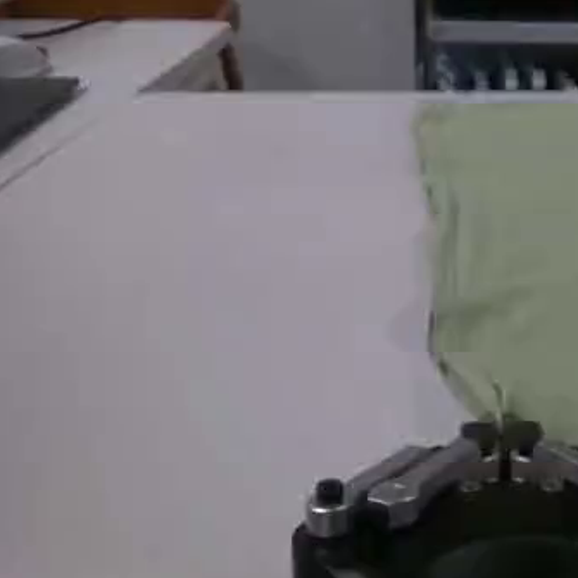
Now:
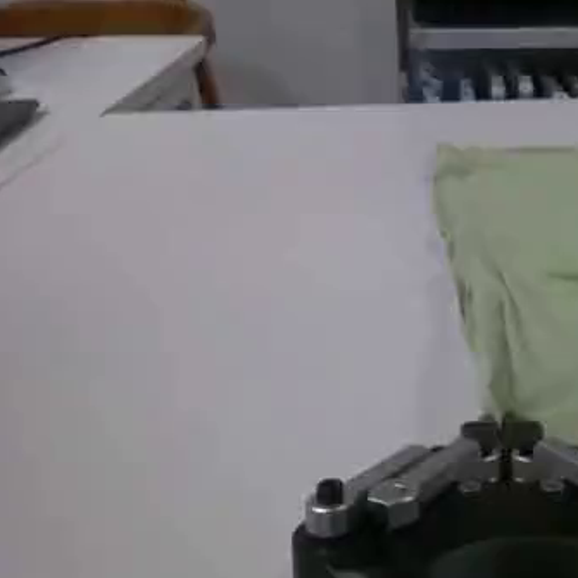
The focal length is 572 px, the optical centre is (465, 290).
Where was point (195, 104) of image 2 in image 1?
[220, 87]
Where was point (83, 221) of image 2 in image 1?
[118, 186]
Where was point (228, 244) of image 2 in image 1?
[245, 209]
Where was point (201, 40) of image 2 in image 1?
[226, 26]
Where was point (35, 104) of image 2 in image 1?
[76, 82]
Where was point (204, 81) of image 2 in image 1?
[229, 67]
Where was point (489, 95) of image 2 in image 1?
[502, 87]
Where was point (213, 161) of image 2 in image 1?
[234, 138]
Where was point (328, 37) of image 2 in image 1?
[350, 27]
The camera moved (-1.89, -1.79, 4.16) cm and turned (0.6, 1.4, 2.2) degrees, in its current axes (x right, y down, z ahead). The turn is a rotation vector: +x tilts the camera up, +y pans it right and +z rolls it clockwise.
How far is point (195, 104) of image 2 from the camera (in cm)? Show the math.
Same point in image 1: (220, 87)
Lens distortion: small
With the camera's turn undone = (220, 87) rotated by (-0.6, -1.4, -2.2) degrees = (197, 101)
Shift in y = 101 - 104 = -3 px, too small to triangulate
Estimated depth: about 89.8 cm
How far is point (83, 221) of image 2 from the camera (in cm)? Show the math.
Same point in image 1: (118, 186)
Lens distortion: small
With the camera's turn undone = (118, 186) rotated by (-0.6, -1.4, -2.2) degrees = (96, 204)
Shift in y = 204 - 221 = -17 px
Pixels from centre = 204 - 290 = -86 px
Depth = (focal length * move down - pixels from centre * move ahead) / shift = (572 * (-1.79) - (-86) * 4.16) / (-17) = (-1023.88 - (-357.76)) / (-17) = -666.12 / (-17) = 39.2 cm
